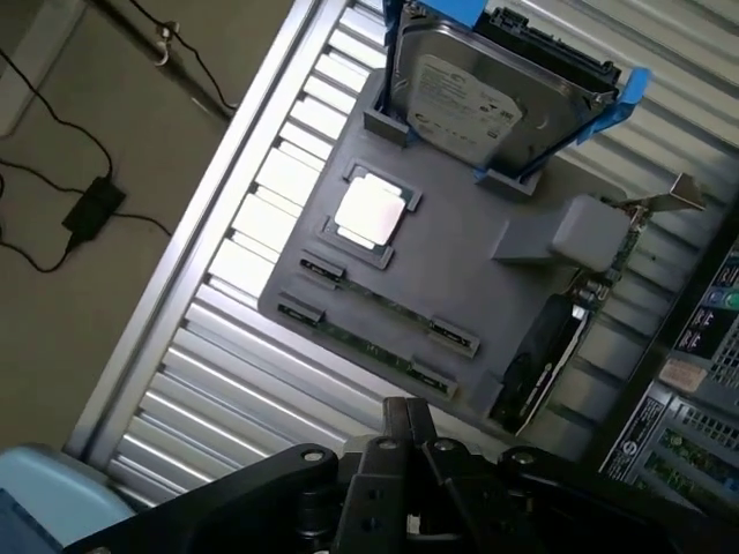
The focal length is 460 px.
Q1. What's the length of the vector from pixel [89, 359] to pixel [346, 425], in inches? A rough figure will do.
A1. 46

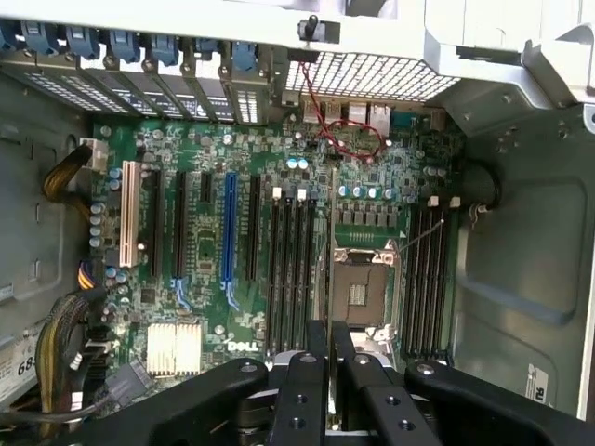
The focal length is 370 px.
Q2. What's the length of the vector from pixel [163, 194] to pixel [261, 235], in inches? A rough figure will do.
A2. 4

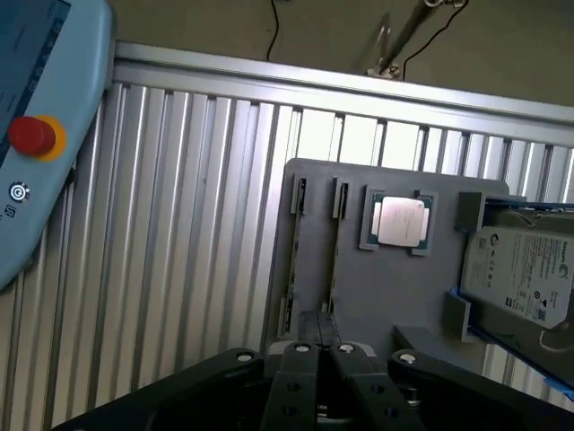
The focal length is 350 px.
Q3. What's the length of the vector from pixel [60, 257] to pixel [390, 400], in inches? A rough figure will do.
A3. 14

